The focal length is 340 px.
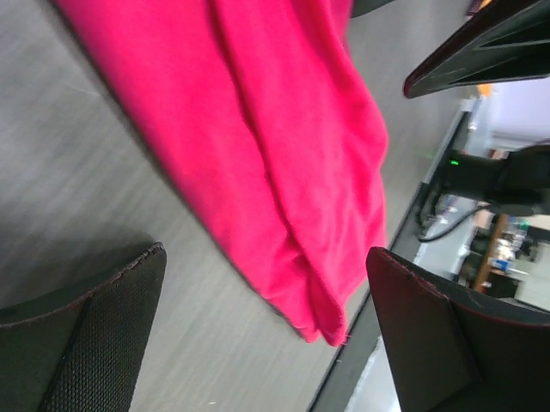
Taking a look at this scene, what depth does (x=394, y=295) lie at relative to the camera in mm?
116

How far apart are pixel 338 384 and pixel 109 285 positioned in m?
0.377

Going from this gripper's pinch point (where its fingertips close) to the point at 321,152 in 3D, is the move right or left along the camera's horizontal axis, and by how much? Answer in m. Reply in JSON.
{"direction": "right", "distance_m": 0.031}

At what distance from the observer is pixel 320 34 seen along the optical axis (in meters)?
0.163

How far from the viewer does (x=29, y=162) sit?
103 millimetres

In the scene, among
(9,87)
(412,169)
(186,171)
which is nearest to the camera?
(9,87)

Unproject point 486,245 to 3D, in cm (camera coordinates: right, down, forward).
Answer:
(171.3, 30.9, 271.4)

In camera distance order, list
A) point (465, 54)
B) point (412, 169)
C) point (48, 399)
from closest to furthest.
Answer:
1. point (48, 399)
2. point (465, 54)
3. point (412, 169)

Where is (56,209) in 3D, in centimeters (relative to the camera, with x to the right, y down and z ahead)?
(-7.4, 0.0, 11.3)

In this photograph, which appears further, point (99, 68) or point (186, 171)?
point (186, 171)

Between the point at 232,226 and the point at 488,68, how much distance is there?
16.2cm

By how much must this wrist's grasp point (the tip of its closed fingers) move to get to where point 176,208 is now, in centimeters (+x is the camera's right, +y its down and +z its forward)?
(-4.1, -1.8, 0.2)

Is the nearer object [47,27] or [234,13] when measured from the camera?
[47,27]

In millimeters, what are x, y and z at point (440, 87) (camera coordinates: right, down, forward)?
(90, -66, 183)

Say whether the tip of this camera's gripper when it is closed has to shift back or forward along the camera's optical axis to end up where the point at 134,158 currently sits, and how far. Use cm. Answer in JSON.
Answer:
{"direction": "back", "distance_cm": 2.0}

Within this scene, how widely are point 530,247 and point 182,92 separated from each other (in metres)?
3.526

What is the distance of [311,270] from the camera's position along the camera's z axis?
0.234m

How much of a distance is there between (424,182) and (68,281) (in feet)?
1.446

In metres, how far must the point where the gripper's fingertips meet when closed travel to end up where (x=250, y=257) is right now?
0.042

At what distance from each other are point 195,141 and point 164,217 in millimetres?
36

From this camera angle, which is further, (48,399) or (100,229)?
(100,229)

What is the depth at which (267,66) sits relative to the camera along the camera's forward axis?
151mm

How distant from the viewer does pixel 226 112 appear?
0.150 metres

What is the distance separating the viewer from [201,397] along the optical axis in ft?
0.666

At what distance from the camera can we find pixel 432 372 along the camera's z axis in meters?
0.090

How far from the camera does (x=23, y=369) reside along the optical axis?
0.062 m

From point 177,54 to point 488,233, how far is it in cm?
321.1
